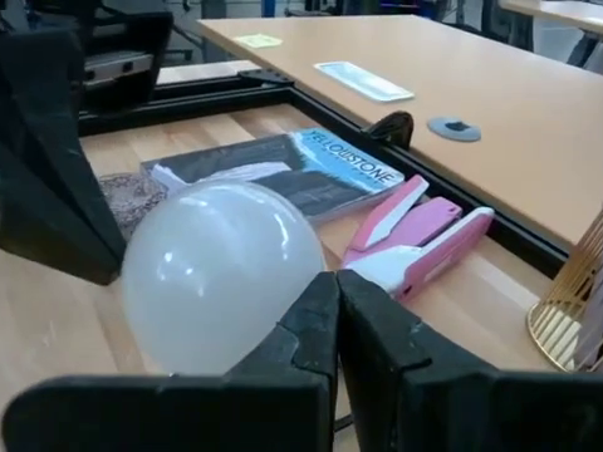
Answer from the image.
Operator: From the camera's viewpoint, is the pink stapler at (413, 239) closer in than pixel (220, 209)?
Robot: no
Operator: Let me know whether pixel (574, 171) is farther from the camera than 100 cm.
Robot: no
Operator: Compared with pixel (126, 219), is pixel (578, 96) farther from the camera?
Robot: yes
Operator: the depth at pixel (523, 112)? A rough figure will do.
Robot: 65 cm.
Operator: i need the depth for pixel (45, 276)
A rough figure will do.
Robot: It's roughly 27 cm from the lens.
